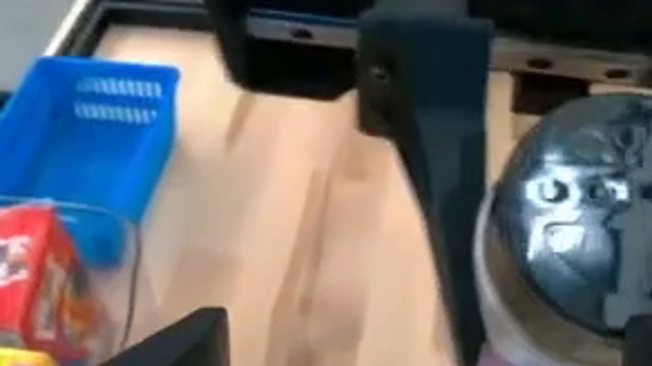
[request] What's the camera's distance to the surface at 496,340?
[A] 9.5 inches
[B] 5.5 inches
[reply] [B]
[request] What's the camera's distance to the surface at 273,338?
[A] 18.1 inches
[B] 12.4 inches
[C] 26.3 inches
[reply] [A]
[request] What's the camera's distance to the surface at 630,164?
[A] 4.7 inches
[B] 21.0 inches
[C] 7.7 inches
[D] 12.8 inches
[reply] [A]
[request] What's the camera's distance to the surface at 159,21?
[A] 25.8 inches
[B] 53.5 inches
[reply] [A]
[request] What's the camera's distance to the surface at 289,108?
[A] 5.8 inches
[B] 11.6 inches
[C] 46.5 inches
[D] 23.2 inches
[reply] [D]
